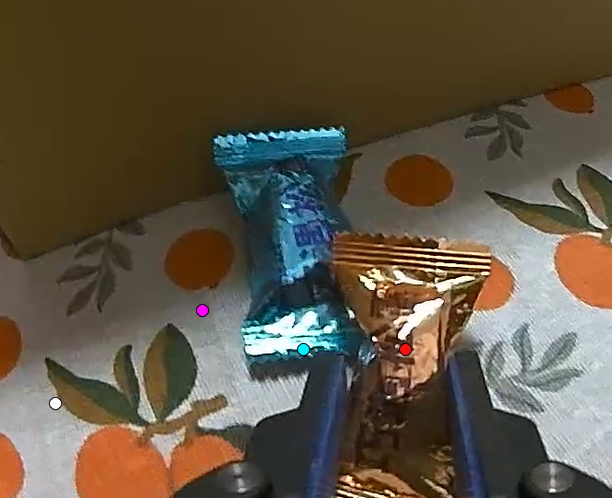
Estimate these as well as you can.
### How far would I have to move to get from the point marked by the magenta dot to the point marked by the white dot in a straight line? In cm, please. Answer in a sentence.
Taking depth into account, the point marked by the magenta dot and the point marked by the white dot are 4.7 cm apart.

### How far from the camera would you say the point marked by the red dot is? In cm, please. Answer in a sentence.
The distance from the camera to the point marked by the red dot is 11.6 cm.

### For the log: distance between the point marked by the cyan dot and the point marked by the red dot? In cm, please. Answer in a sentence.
As the crow flies, the point marked by the cyan dot to the point marked by the red dot is 2.6 cm.

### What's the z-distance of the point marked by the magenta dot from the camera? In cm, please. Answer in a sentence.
From the viewpoint of this photo, the point marked by the magenta dot is 14.6 cm away.

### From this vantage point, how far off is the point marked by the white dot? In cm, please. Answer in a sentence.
The camera's distance to the point marked by the white dot comes out to 13.3 cm.

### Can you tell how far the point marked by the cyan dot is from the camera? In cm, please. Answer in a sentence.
The point marked by the cyan dot is at a depth of 13.0 cm.

